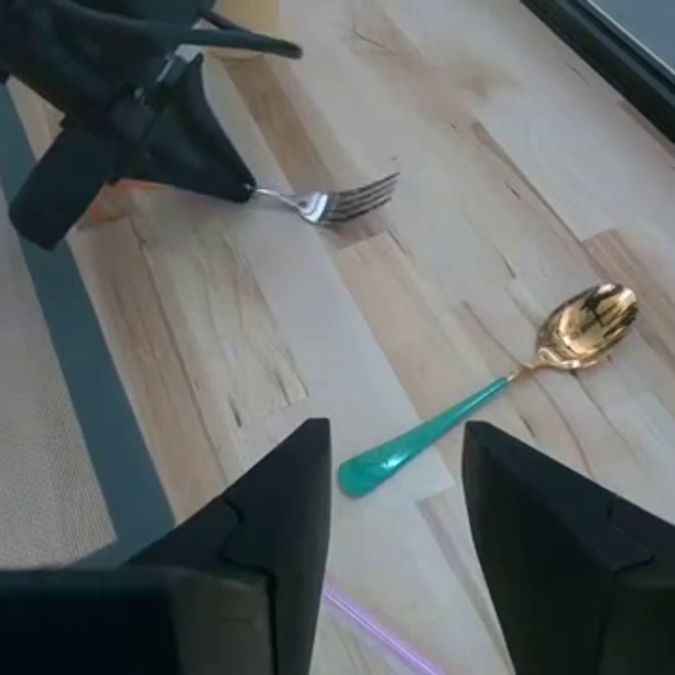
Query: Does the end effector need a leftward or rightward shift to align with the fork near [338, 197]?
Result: That's left.
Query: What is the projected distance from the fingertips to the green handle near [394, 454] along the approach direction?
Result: Close to 14.7 centimetres.
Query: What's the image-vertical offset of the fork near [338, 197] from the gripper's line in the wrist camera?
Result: It's 0.8 centimetres up.
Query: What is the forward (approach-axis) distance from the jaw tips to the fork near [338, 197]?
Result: 27.3 centimetres along the approach axis.
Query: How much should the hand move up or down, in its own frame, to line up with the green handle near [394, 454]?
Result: Move the gripper 9.1 centimetres down.
